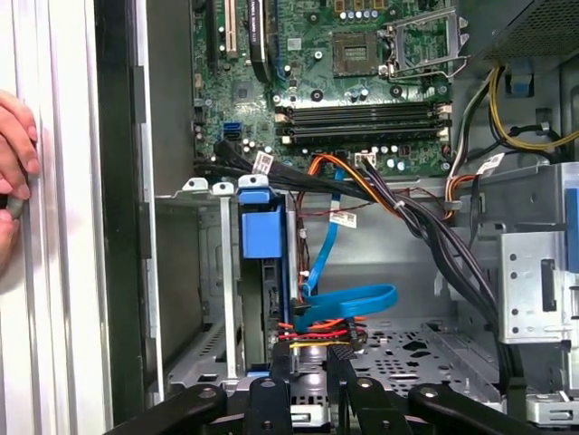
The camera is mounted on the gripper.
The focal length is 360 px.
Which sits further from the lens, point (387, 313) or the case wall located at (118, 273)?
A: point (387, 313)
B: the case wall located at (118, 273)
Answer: A: point (387, 313)
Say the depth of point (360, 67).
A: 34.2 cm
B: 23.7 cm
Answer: A: 34.2 cm
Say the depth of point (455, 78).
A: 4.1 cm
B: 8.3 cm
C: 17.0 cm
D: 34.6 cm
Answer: D: 34.6 cm
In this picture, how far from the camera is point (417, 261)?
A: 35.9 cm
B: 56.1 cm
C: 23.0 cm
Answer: A: 35.9 cm
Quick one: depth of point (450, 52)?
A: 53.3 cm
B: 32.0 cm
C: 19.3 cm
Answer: B: 32.0 cm
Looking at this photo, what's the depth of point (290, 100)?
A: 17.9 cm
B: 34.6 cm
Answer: B: 34.6 cm
